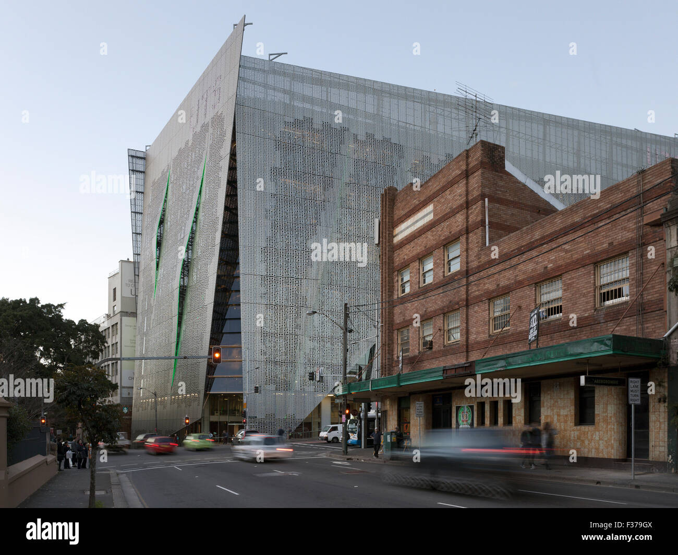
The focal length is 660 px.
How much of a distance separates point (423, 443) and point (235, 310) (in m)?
61.6

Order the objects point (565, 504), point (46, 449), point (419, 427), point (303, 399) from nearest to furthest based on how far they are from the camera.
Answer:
point (565, 504), point (46, 449), point (419, 427), point (303, 399)

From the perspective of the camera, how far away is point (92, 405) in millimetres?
15562

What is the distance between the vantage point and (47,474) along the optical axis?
2455 cm

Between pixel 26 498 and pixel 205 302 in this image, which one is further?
pixel 205 302

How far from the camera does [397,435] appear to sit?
3662cm

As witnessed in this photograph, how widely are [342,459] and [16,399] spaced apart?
19.6 m

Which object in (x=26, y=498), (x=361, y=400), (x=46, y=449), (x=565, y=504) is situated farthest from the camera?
(x=361, y=400)

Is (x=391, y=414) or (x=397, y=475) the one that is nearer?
(x=397, y=475)

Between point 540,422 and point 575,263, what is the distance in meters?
6.90

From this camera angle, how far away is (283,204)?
69500 millimetres

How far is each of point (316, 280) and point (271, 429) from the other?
646 inches

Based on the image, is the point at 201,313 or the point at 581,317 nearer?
the point at 581,317

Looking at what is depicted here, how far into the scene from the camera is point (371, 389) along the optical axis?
3750 cm

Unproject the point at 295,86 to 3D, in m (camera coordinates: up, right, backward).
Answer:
(20.51, -4.68, -70.81)

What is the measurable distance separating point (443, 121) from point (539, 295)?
177ft

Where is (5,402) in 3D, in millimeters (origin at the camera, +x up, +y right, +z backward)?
(-2487, -6628, -13094)

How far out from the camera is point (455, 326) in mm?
33938

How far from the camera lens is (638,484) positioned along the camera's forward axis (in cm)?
1844

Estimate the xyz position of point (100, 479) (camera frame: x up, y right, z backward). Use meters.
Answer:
(-7.51, -8.88, -24.52)

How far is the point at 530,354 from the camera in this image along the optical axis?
78.9 feet

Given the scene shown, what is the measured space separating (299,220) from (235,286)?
39.7ft

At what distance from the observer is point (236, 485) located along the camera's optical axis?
794 inches
